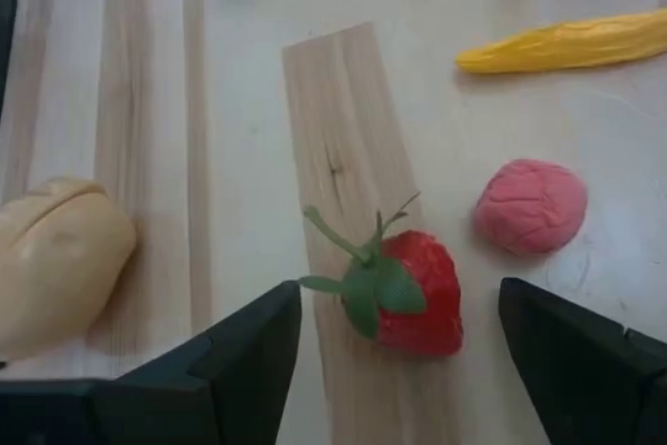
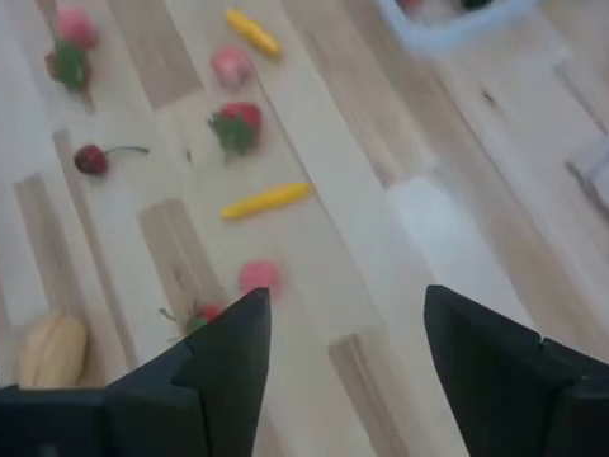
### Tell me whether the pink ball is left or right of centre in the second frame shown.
Left

